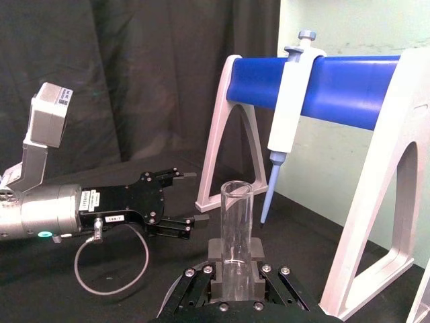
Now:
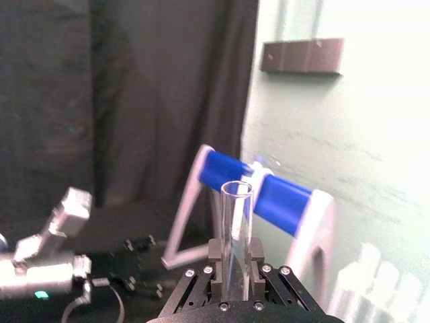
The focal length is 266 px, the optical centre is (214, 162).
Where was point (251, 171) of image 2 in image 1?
[299, 51]
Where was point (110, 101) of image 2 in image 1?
[119, 37]
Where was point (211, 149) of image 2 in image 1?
[238, 57]
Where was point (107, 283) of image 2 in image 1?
[125, 222]
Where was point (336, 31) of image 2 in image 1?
out of view
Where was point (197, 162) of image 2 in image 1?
[223, 80]
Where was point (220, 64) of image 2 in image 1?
out of view
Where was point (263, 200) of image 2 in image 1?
[314, 95]
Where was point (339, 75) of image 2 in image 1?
out of view
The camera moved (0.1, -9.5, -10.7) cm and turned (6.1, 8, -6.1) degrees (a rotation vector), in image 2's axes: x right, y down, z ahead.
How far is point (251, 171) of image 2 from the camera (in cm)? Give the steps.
Same point in image 1: (299, 51)
Lens distortion: small
Corrected for the turn = (299, 51) rotated by (-6.1, -8, 6.1) degrees = (266, 93)
Disparity in y = 93 - 171 = -78 px
Pixels from centre = 93 - 162 = -69 px
Depth = (focal length * move down - pixels from centre * move ahead) / disparity = (266 * (-9.5) - (-69) * (-10.7)) / (-78) = (-2527 - 738.3) / (-78) = -3265.3 / (-78) = 41.9 cm
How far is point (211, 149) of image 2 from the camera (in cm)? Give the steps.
Same point in image 1: (238, 57)
Lens distortion: small
Corrected for the turn = (238, 57) rotated by (-6.1, -8, 6.1) degrees = (210, 90)
Disparity in y = 90 - 149 = -59 px
Pixels from centre = 90 - 162 = -72 px
Depth = (focal length * move down - pixels from centre * move ahead) / disparity = (266 * (-9.5) - (-72) * (-10.7)) / (-59) = (-2527 - 770.4) / (-59) = -3297.4 / (-59) = 55.9 cm
